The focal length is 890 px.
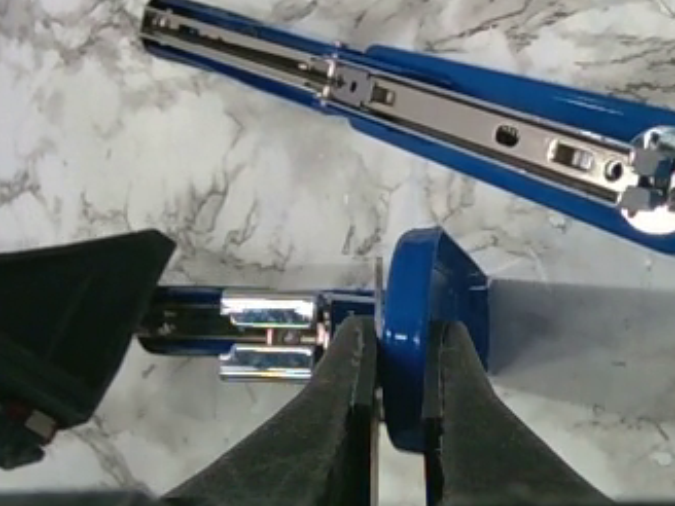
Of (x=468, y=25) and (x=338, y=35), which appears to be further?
(x=338, y=35)

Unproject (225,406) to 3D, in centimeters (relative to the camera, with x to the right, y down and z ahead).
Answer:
(-4.7, 6.6, 39.8)

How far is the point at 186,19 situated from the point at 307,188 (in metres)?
0.093

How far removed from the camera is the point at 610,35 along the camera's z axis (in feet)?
0.810

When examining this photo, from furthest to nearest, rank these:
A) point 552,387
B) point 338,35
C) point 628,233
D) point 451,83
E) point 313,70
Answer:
1. point 338,35
2. point 313,70
3. point 451,83
4. point 552,387
5. point 628,233

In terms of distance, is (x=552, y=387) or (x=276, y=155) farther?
(x=276, y=155)

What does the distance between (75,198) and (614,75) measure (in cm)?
35.8

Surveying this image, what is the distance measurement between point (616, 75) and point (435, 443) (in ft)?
0.591

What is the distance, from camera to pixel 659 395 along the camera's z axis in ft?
0.761

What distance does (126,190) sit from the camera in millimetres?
476

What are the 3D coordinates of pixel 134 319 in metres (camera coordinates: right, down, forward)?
(-0.073, 0.024, 0.339)

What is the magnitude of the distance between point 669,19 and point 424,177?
0.102 metres

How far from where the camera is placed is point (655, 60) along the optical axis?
235mm

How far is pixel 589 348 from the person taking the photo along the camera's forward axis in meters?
0.250

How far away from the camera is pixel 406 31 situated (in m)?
0.314

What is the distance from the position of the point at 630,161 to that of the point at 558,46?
70mm

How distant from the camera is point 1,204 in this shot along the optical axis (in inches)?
24.17

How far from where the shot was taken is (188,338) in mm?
352

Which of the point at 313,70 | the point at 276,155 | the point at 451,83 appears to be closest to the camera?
the point at 451,83

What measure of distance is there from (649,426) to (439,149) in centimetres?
11.0

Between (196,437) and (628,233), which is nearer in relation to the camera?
(628,233)

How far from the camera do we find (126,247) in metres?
0.348

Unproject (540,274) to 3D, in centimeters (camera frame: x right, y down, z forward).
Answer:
(6.1, 0.6, 26.4)
